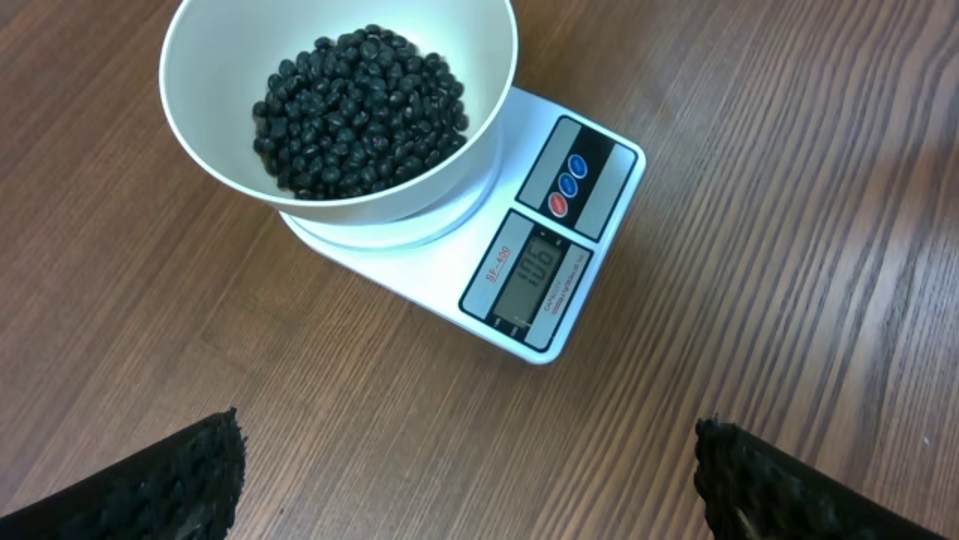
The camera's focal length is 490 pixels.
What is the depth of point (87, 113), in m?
0.339
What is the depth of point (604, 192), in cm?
29.6
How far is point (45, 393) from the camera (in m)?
0.282
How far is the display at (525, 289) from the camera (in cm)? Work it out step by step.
Physical size ≈ 5.1 cm
Edge pixels: (509, 322), (548, 244)
Size in pixels = √((548 - 509)² + (322 - 244)²) = 87 px
Distance from the camera = focal length · physical size / size in pixels = 490 · 5.1 / 87 = 28.7 cm
